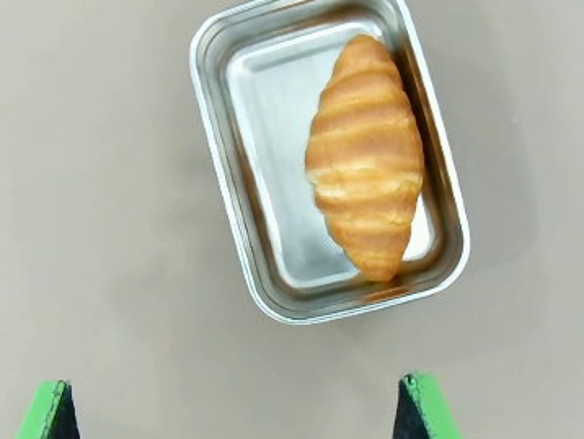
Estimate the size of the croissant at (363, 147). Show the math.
Actual size ≈ 14.7 cm
Edge pixels: (363, 36), (363, 278)
Apparent size = 278 - 36 = 242 px
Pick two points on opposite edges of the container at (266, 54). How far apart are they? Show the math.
Actual size ≈ 12.8 cm
Edge pixels: (219, 178), (440, 121)
Apparent size = sqrt((440 - 219)^2 + (178 - 121)^2) = 228 px
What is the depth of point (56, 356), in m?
0.430
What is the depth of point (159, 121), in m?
0.396
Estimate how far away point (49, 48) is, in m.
0.411
